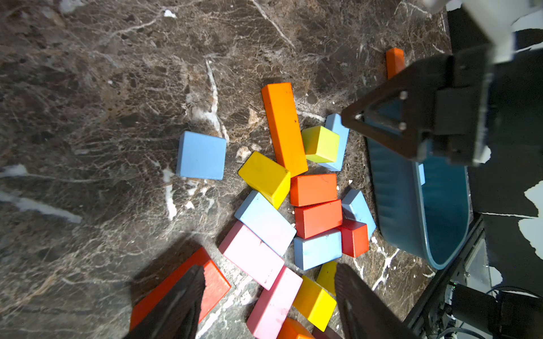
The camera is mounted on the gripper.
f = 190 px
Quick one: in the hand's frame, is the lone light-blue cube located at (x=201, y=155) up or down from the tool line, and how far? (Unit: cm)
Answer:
up by 3.3
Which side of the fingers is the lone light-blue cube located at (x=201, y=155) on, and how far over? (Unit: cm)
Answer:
left by 4.6
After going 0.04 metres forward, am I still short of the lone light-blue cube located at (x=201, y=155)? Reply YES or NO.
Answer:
YES.
